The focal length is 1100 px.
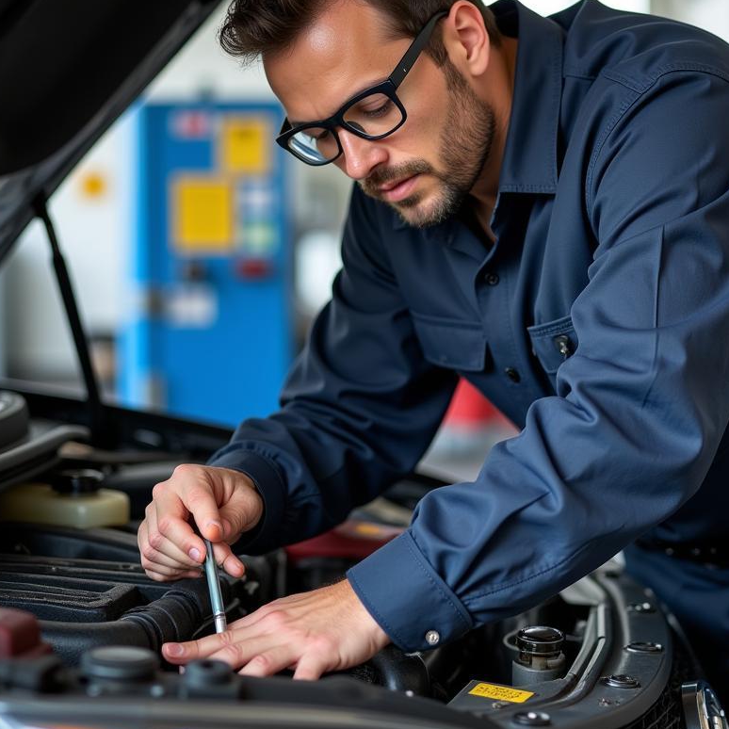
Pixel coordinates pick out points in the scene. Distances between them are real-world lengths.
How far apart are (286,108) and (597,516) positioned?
0.66m

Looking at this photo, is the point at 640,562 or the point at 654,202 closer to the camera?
the point at 654,202

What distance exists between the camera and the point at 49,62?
1.61 metres

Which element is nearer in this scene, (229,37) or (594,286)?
(594,286)

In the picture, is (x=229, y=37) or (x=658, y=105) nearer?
(x=658, y=105)

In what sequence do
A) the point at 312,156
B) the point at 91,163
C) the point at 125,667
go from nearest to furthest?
1. the point at 125,667
2. the point at 312,156
3. the point at 91,163

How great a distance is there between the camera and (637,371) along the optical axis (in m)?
0.98

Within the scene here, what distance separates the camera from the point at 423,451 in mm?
1629

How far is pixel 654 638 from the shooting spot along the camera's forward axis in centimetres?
123

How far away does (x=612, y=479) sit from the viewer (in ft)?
3.19

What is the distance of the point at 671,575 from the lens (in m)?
1.54

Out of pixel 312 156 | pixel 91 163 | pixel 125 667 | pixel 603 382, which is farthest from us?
pixel 91 163

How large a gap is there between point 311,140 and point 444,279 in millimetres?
284

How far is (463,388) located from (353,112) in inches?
205

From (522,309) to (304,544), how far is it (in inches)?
18.9

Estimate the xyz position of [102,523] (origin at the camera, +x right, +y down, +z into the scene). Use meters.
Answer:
(-0.34, 0.21, 1.46)

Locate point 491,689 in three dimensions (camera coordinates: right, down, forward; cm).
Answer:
(12, 30, 101)

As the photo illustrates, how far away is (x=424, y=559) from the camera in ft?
3.26

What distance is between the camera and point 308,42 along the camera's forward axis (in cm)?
128

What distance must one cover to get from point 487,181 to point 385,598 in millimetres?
679

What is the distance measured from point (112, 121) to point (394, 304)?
21.9 inches

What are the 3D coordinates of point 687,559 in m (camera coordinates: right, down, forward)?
(0.44, 0.27, 1.51)

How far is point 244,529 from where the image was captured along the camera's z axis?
1320 millimetres
